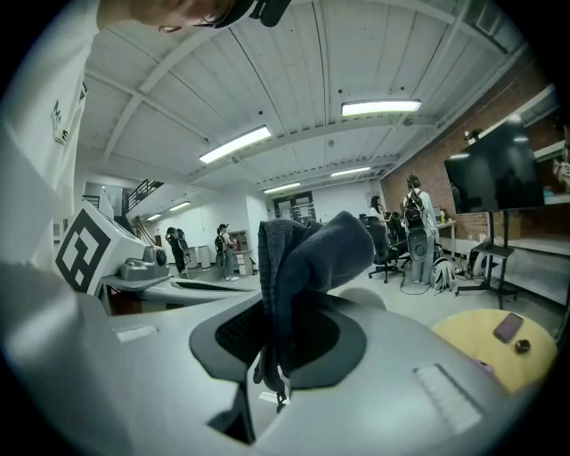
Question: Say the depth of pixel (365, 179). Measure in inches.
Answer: In camera coordinates, pixel (365, 179) has a depth of 167.6 in.

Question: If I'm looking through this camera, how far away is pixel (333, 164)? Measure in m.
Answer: Pixel (333, 164) is at a depth of 3.756 m.

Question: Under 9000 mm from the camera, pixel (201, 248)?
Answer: Yes.

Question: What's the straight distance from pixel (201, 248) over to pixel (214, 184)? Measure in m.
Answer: As the crow flies, pixel (201, 248) to pixel (214, 184) is 2.037 m.

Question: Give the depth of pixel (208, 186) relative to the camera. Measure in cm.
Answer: Relative to the camera, pixel (208, 186) sits at a depth of 363.2 cm.

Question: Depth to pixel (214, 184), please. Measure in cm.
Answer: Looking through the camera, pixel (214, 184) is about 378.5 cm away.

